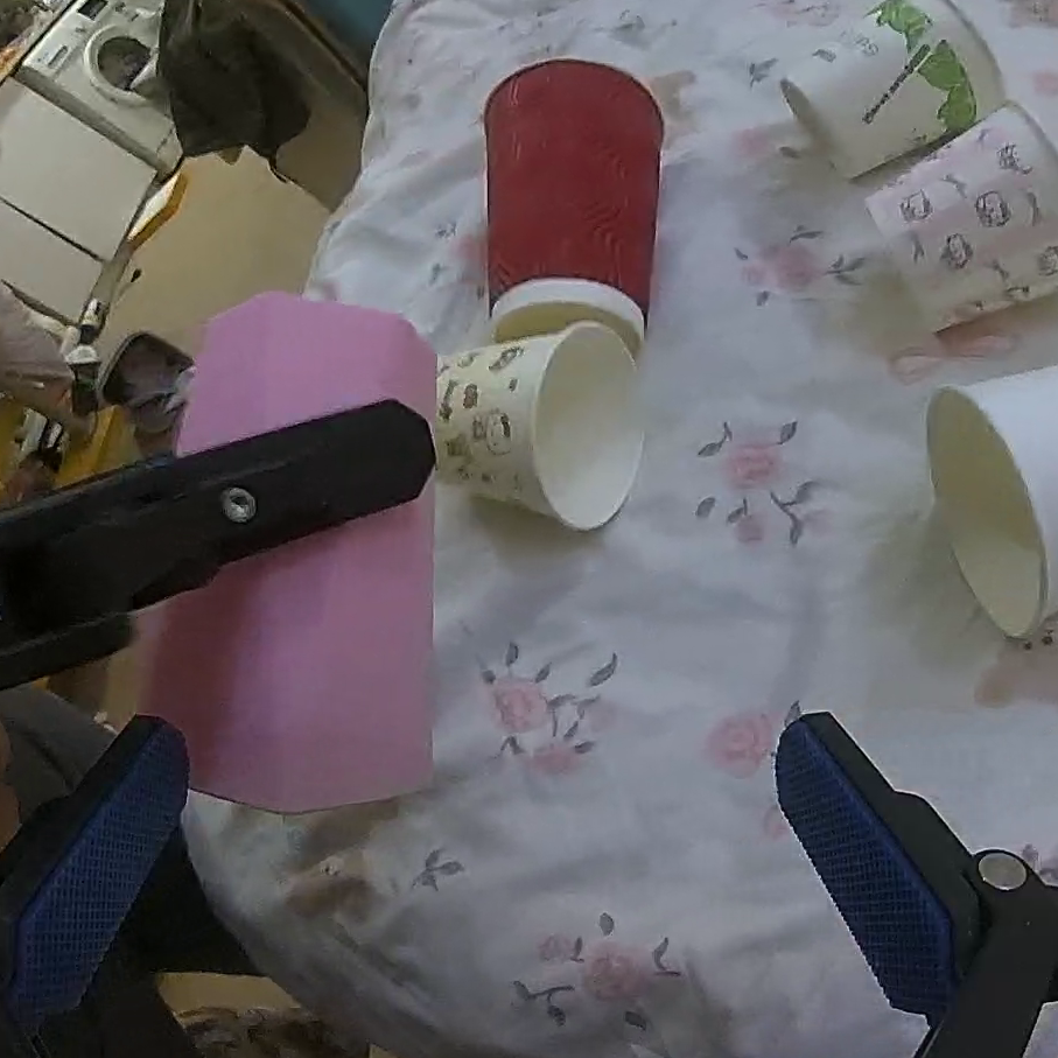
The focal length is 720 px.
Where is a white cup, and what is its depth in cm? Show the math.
Location: (539, 422)
Endpoints: (539, 336), (539, 512)
Size in pixels = 512 - 336 = 176 px
Actual size ≈ 5.7 cm
Distance from the camera = focal length · actual size / size in pixels = 720 · 5.7 / 176 = 23.3 cm
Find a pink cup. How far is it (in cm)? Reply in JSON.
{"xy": [292, 670], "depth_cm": 11.4}
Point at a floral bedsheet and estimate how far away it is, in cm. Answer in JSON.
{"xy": [597, 923], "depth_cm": 19.3}
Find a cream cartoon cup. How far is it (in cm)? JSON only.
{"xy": [908, 81], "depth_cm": 19.9}
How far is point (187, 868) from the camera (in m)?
0.28
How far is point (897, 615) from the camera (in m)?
0.19
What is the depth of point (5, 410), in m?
1.47
